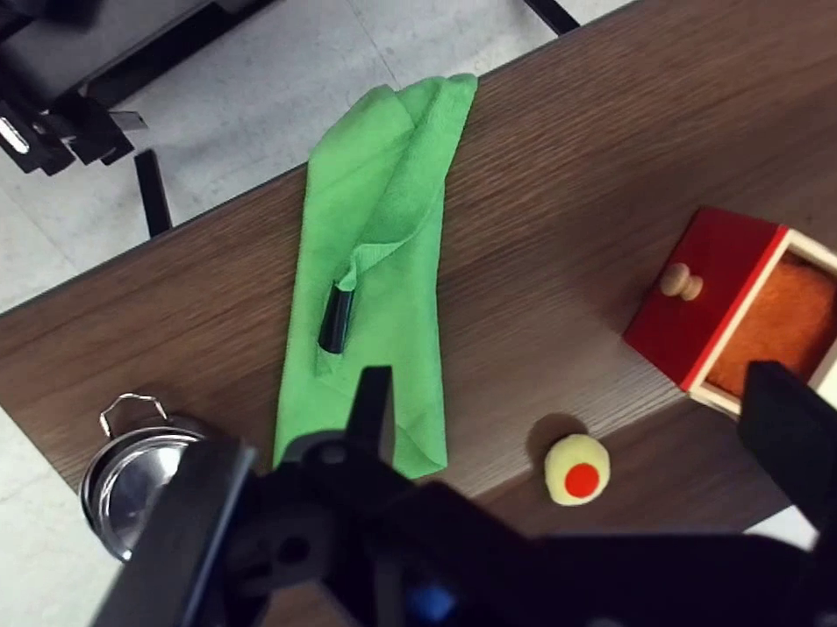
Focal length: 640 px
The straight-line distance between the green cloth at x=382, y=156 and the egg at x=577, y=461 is 0.264 m.
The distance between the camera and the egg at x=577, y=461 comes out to 0.487 m.
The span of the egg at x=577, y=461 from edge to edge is 0.049 m.
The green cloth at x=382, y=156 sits 0.404 m from the camera.
